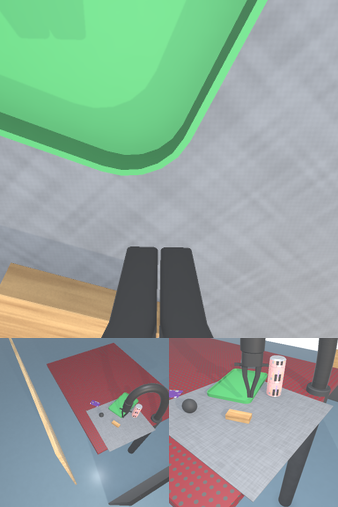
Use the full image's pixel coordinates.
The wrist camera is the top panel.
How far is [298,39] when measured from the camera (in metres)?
0.095

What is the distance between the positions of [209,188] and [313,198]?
38mm

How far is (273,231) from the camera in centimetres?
13.6

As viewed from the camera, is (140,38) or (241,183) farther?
(241,183)

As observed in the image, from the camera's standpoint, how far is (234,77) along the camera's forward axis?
0.332 ft

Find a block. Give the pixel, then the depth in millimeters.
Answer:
[50, 306], 137 millimeters

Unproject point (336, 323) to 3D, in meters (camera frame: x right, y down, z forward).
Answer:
(0.081, 0.075, 0.170)

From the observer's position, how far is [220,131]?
0.364 ft

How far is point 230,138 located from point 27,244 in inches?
3.66

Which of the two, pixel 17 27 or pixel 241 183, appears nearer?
pixel 17 27

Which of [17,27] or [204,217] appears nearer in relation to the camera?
[17,27]

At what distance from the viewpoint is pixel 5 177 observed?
0.396ft

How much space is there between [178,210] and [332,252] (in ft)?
0.220

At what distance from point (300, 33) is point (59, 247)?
0.382 ft

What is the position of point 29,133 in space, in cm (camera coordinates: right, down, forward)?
(-4.2, -1.1, 10.1)

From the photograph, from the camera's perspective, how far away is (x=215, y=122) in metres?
0.109

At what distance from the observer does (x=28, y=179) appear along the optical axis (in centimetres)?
12.1

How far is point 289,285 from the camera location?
0.505 feet
